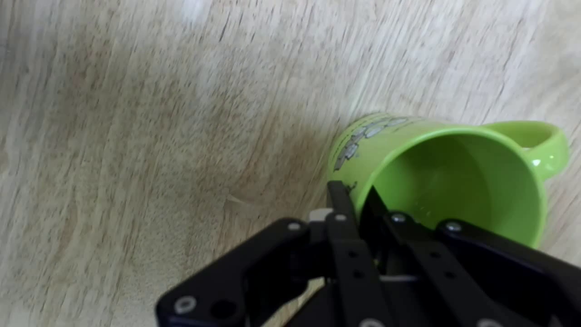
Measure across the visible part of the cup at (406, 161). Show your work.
True span ≈ 11.4 cm
Endpoints: (331, 148), (543, 185)
Span in the image = √((543 - 331)² + (185 - 148)²) = 215 px
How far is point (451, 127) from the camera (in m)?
0.14
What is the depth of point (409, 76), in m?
0.22
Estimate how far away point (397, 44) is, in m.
0.22
